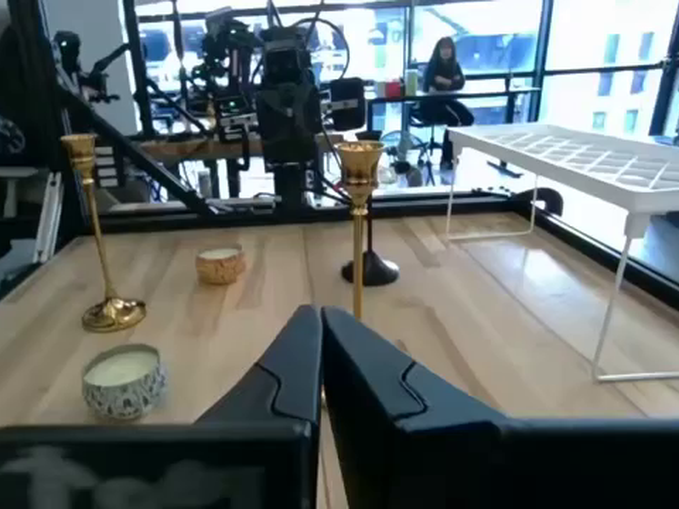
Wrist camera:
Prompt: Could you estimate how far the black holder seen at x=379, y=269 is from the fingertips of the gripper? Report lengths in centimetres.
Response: 43.7cm.

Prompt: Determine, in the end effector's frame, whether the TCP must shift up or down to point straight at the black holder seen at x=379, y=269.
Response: Down.

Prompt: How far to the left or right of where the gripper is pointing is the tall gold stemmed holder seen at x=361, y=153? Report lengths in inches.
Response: 1.4in to the right.

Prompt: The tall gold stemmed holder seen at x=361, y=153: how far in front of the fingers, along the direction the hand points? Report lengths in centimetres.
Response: 18.0cm.

